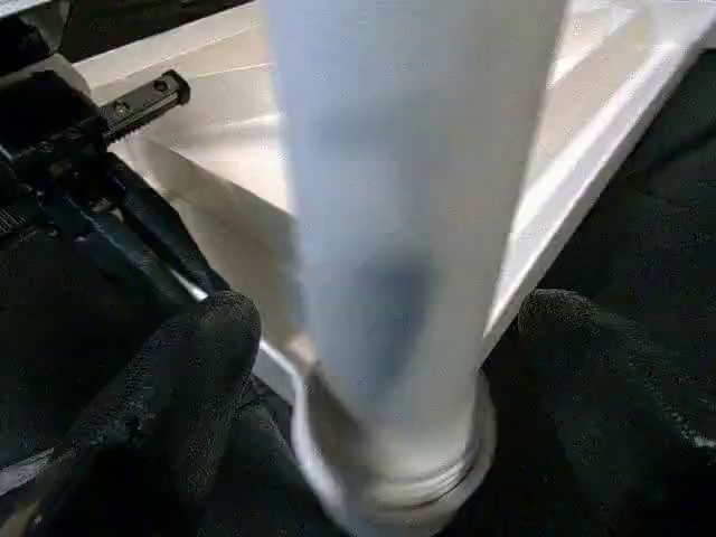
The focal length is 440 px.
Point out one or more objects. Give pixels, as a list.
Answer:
- leg (392,223)

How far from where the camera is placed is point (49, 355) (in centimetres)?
22.9

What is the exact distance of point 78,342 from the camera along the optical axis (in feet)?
0.77

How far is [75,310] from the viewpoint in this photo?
0.25 meters
